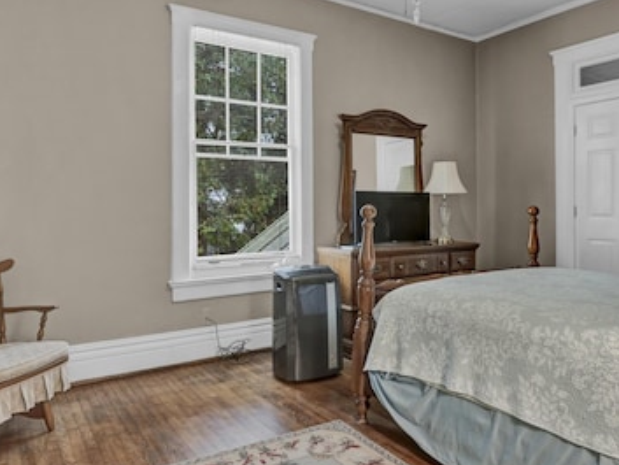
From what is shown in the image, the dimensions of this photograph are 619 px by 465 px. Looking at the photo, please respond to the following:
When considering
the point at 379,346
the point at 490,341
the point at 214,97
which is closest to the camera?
the point at 490,341

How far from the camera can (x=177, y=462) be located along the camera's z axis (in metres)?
2.41

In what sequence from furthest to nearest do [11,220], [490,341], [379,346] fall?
[11,220] → [379,346] → [490,341]

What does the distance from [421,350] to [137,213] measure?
225 cm

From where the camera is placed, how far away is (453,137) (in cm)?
532

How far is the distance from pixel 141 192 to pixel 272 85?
1.38 m

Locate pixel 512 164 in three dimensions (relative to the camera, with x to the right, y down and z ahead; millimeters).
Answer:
(2038, -688, 5164)

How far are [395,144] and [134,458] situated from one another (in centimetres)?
343

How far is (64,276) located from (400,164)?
117 inches

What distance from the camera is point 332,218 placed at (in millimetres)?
4529

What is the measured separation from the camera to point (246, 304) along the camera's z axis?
4130 mm

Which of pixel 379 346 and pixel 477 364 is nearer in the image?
pixel 477 364

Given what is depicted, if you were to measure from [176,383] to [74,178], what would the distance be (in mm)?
1485

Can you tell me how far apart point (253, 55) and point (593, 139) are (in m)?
2.99

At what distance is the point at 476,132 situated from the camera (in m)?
5.50

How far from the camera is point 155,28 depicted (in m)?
3.71

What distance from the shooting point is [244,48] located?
4.11 metres

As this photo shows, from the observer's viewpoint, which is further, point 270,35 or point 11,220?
point 270,35

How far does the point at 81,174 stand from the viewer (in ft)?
11.4

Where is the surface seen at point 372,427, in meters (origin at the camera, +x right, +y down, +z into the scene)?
(0.33, 0.99, 2.72)

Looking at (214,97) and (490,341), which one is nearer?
(490,341)

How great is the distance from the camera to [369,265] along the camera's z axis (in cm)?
279

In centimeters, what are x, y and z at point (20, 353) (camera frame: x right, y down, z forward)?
(-140, 58, 265)
